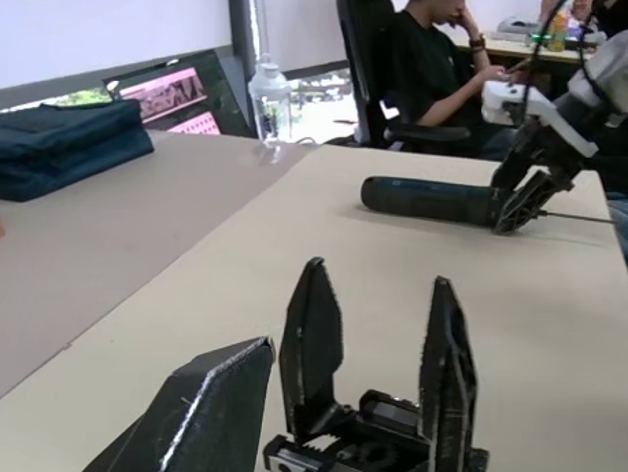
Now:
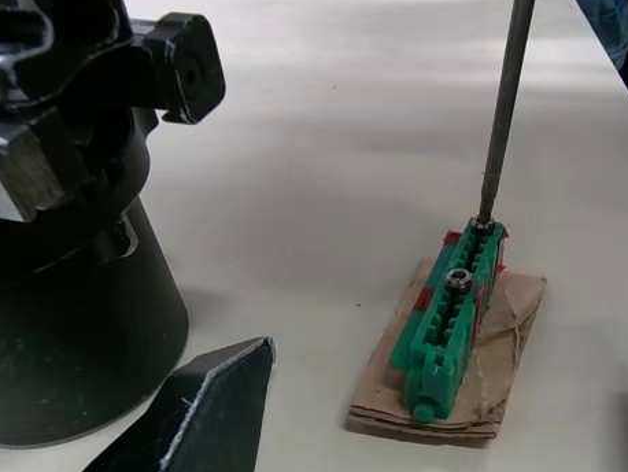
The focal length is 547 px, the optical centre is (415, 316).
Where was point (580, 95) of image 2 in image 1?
out of view
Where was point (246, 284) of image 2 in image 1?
out of view
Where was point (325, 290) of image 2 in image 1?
out of view
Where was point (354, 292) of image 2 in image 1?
out of view
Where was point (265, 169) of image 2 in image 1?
hidden
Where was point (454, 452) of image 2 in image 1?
out of view
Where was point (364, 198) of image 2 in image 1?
out of view
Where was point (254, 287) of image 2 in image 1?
out of view
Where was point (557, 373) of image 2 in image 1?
out of view
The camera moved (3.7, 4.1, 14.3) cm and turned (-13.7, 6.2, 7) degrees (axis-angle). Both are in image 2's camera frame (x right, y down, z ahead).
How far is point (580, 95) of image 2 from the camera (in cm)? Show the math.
Same point in image 1: out of view, so can't triangulate
Estimated depth ≈ 19.5 cm
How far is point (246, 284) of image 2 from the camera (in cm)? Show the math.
Same point in image 1: out of view, so can't triangulate
Estimated depth ≈ 12.5 cm
